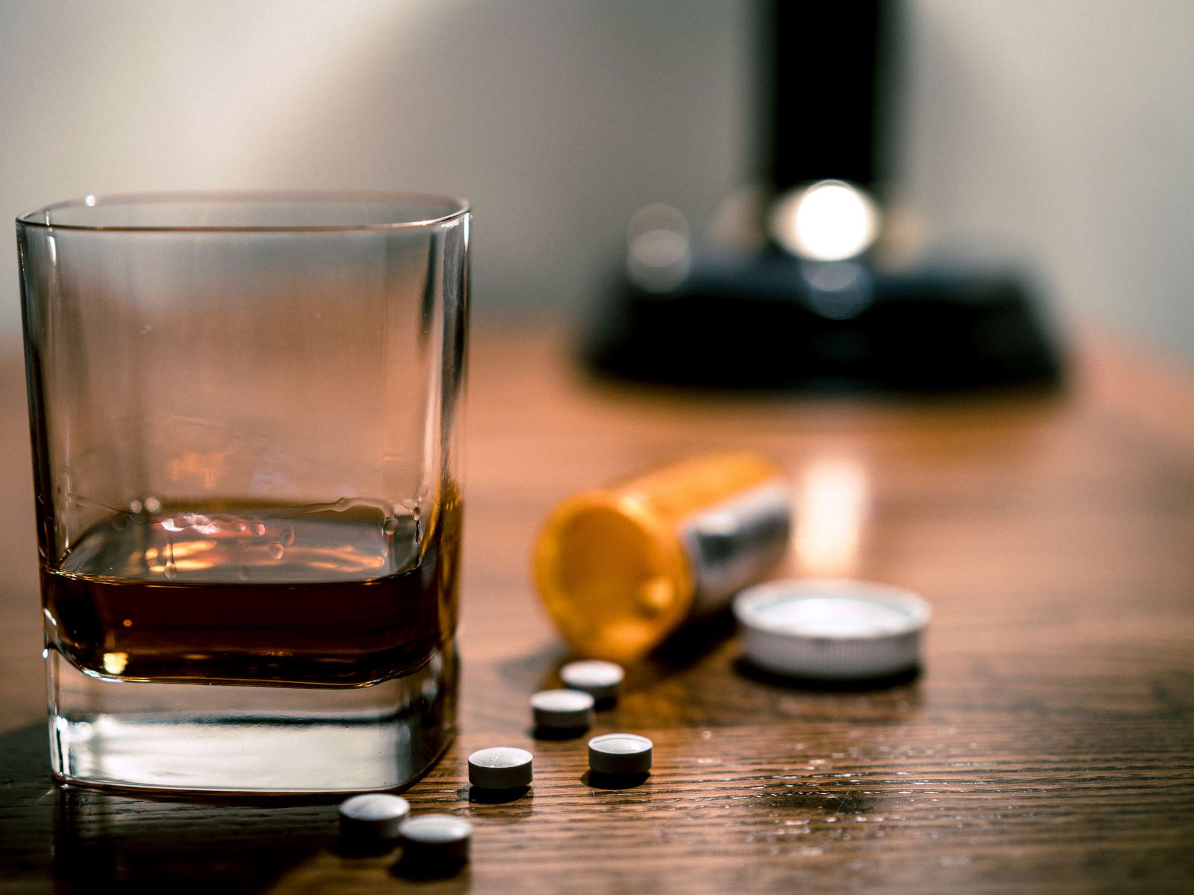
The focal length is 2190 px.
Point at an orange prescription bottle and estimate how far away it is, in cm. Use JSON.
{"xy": [659, 551], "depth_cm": 43.3}
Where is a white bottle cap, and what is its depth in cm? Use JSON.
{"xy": [831, 628], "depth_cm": 43.7}
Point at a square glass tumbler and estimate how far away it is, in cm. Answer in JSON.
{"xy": [249, 485], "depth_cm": 37.0}
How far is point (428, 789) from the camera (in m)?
0.367
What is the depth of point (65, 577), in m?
0.367
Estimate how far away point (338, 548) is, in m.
0.370
